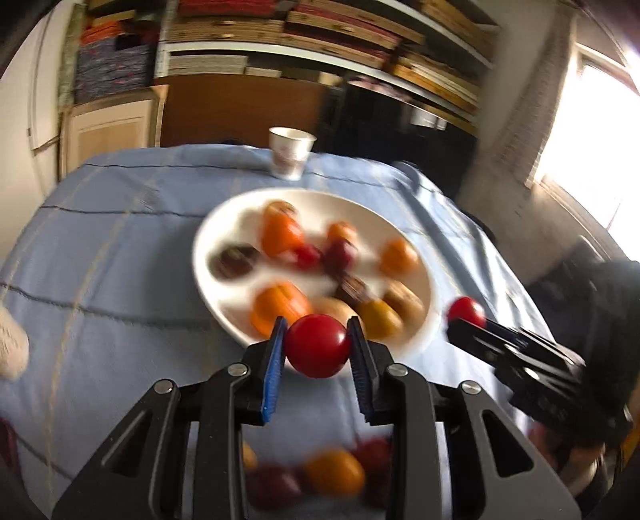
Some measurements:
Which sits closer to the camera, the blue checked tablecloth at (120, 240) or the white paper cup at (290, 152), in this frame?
The blue checked tablecloth.
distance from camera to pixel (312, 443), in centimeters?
Approx. 15 cm.
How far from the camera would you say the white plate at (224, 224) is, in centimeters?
Approx. 26 cm.
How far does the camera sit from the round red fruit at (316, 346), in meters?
Approx. 0.11 m.
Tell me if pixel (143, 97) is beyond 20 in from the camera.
Yes.
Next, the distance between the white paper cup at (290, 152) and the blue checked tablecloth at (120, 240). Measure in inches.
Approx. 12 in.
